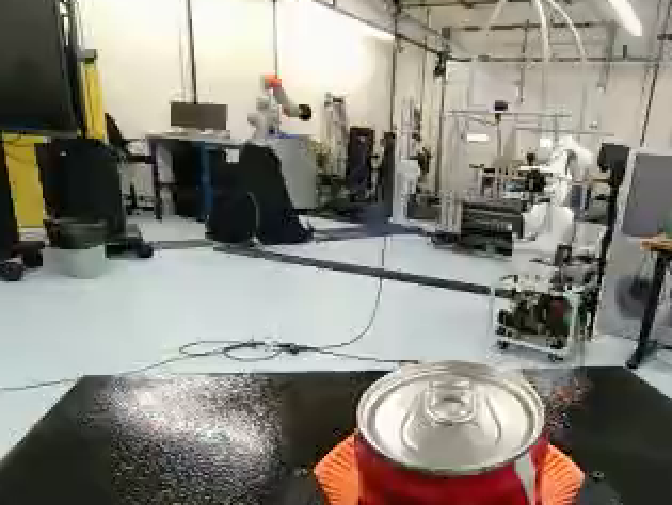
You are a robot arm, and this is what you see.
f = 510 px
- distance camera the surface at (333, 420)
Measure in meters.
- 0.371 meters
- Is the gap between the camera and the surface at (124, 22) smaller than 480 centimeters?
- No
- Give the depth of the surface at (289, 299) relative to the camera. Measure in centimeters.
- 375.0 centimeters
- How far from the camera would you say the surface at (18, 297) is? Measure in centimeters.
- 357.2 centimeters
